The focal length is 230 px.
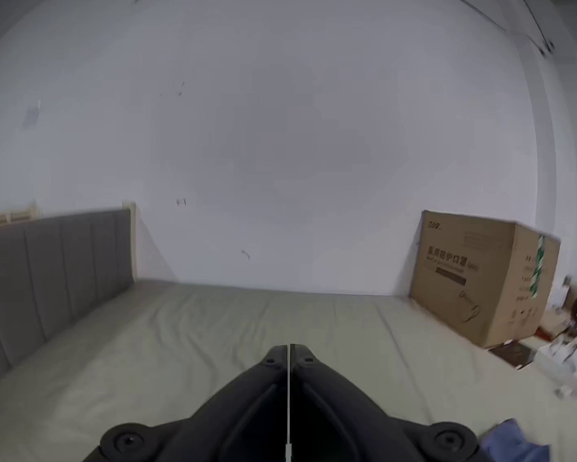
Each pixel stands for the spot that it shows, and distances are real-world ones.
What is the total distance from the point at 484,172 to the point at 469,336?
43.90 inches

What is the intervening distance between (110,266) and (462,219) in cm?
154.2

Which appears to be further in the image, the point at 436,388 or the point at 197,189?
the point at 197,189

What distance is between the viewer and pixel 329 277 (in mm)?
1147

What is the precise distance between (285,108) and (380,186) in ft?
2.006

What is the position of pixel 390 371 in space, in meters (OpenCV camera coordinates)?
(0.282, 0.380, 0.521)

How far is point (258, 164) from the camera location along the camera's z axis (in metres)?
1.053

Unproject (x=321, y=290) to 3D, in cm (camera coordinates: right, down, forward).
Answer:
(16.8, 29.9, 114.9)

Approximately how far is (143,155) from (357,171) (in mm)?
1070

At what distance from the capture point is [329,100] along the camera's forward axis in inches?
41.25

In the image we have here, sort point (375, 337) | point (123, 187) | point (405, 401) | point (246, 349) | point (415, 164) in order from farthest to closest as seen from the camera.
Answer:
point (415, 164) > point (123, 187) > point (375, 337) > point (246, 349) > point (405, 401)

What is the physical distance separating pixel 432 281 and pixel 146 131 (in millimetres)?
1624

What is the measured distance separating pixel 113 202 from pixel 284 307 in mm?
1017

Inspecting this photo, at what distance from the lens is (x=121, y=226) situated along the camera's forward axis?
88.5 centimetres

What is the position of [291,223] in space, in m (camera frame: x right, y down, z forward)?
(0.013, -0.038, 1.099)

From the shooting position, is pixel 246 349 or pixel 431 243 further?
pixel 431 243

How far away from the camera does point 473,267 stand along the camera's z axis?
2.486 feet

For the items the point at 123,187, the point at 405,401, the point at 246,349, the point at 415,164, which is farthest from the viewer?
the point at 415,164

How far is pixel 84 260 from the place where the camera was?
0.615 m

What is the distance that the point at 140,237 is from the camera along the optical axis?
103.1 cm

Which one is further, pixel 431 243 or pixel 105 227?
pixel 431 243

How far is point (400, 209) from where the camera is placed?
1148 mm

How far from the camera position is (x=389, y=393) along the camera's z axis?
17.05 inches
